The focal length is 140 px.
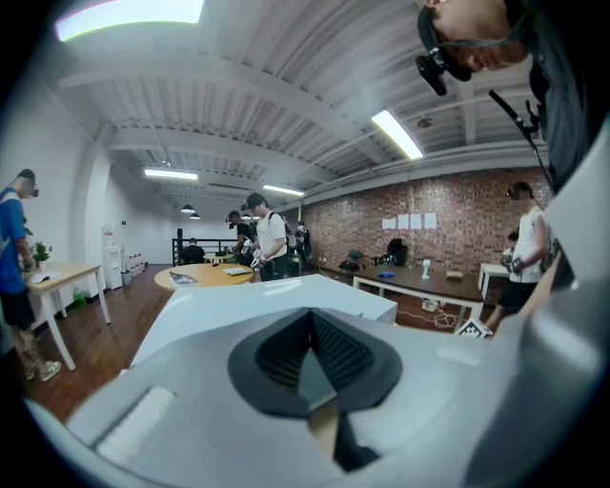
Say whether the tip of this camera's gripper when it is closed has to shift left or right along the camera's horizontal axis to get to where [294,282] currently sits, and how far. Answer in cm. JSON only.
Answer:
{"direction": "left", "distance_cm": 4.2}

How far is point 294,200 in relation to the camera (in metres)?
5.430

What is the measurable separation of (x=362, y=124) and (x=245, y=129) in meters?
1.963

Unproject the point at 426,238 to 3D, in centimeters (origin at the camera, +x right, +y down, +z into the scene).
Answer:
(229.3, 1.0, 224.8)

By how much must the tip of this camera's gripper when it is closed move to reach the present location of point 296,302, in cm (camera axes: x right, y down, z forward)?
(-2.6, 8.4, 18.1)

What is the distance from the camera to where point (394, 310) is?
26.4 centimetres

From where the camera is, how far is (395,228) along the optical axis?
2765 mm

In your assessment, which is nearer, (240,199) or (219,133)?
(219,133)

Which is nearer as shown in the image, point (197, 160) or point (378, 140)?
point (378, 140)

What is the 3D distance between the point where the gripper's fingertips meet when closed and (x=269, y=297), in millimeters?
235

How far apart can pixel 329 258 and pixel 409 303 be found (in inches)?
101.60

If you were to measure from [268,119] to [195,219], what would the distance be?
4244 millimetres

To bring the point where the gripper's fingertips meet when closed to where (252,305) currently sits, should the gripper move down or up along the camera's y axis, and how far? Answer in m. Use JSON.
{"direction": "down", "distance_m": 0.084}

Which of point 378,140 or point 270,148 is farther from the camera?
point 270,148

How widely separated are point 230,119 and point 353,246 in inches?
147.17

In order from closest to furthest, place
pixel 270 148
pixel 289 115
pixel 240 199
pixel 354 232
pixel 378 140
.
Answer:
pixel 289 115 → pixel 378 140 → pixel 270 148 → pixel 354 232 → pixel 240 199

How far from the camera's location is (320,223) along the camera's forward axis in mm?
4648

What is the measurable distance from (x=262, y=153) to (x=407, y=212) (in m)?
3.182

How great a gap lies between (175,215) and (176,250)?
1301 millimetres

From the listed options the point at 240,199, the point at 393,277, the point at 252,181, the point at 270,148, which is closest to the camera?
the point at 393,277

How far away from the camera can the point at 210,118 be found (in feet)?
5.337

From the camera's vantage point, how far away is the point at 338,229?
4050 mm

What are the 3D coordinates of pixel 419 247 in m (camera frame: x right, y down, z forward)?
(2.211, 0.176, 2.344)

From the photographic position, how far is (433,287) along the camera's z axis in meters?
0.896

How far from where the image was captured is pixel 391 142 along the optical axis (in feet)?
7.199

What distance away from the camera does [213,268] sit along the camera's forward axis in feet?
4.771

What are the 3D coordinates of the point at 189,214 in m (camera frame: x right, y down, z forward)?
(-4.069, -0.820, 4.207)
